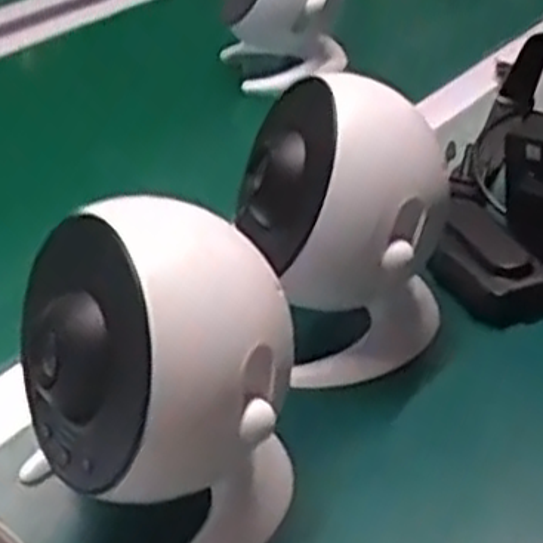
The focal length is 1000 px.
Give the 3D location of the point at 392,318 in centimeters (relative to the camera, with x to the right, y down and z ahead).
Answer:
(6.3, 2.4, 51.4)

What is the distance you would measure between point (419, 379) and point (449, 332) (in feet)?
0.14

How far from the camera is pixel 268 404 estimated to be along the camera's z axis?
367mm

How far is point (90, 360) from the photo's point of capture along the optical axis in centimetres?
37.3

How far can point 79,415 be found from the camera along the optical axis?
15.06 inches

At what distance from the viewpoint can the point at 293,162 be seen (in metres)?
0.47

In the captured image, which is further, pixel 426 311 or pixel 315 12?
pixel 315 12

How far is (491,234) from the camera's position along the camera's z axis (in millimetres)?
552

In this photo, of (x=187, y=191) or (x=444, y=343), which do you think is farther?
(x=187, y=191)

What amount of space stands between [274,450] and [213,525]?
0.06 metres

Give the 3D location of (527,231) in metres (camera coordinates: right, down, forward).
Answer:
(0.147, -0.023, 0.565)

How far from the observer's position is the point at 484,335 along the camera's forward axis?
52.2cm

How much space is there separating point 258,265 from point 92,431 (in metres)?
0.09

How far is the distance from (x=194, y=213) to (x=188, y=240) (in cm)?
1.6

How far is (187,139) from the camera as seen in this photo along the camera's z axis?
0.97m

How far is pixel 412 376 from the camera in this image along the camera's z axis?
50.6 cm

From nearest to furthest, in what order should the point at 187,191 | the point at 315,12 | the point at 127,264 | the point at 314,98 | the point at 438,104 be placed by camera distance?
the point at 127,264 → the point at 314,98 → the point at 315,12 → the point at 438,104 → the point at 187,191

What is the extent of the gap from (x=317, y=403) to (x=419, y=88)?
3.801 feet

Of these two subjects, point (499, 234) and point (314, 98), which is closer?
point (314, 98)

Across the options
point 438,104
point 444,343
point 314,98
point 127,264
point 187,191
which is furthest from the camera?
point 187,191

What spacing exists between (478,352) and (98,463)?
0.741ft

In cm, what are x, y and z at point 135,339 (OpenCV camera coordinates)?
(-4.7, 2.4, 35.0)

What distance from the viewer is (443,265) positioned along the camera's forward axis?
0.56m
